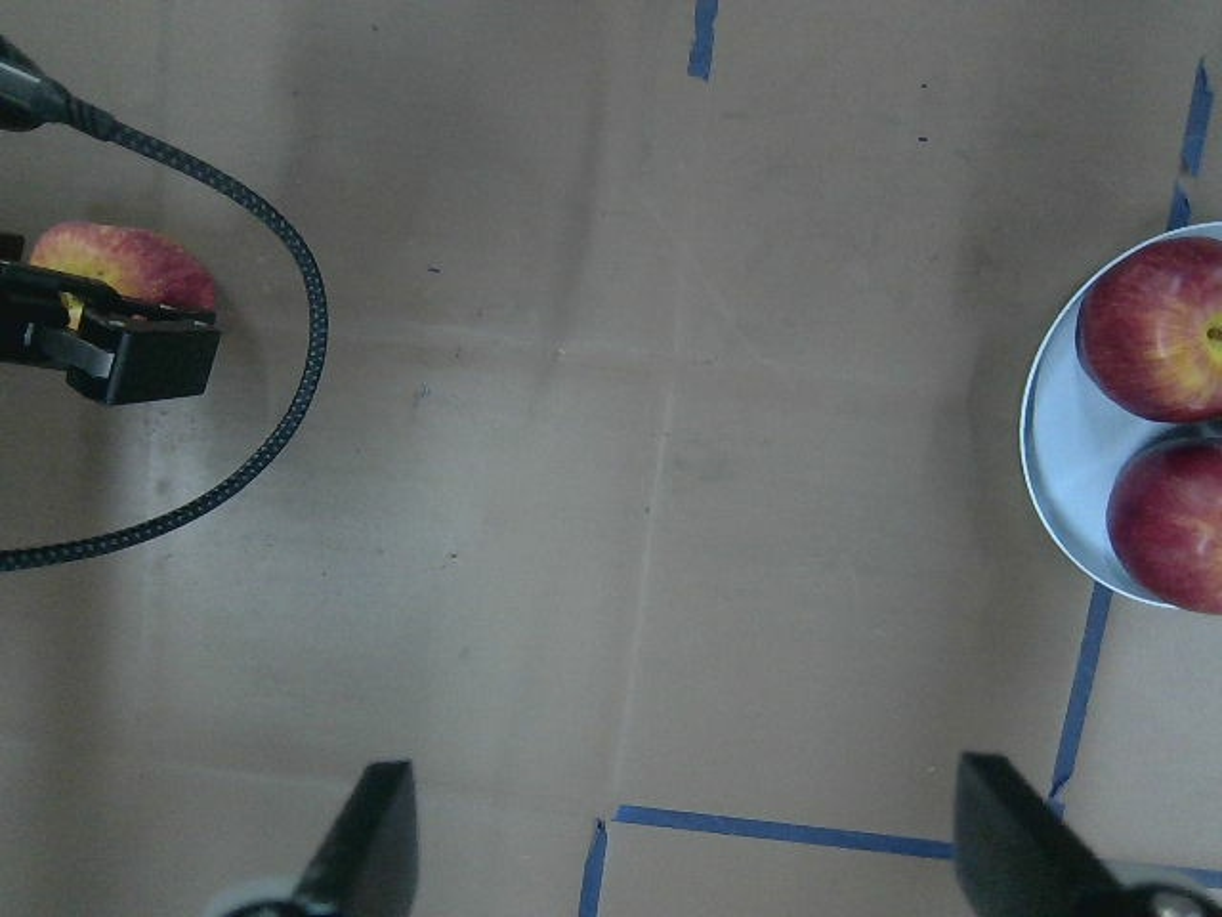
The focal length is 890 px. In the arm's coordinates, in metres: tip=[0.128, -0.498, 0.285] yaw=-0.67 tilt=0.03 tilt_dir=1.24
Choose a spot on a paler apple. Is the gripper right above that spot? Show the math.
Paler apple: pixel (1152, 314)
Going straight down, the gripper lands at: (646, 525)
Error right in the image ≈ 0.204 m
Error up in the image ≈ 0.095 m
Image right, in the arm's axes = (cos(yaw), sin(yaw)) = (cos(-0.67), sin(-0.67)) = (0.784, -0.621)
Image up, in the arm's axes = (-sin(yaw), cos(yaw)) = (0.621, 0.784)
Move = error right × image right + error up × image up = 0.204 × (0.784, -0.621) + 0.095 × (0.621, 0.784) = (0.219, -0.052) m
New position = tip + move = (0.128, -0.498) + (0.219, -0.052) = (0.347, -0.550) m
Distance to move = √(0.219² + (-0.052)²) = 0.225 m
Lined up (within 0.02 m)? 0.225 ≥ 0.02, so no
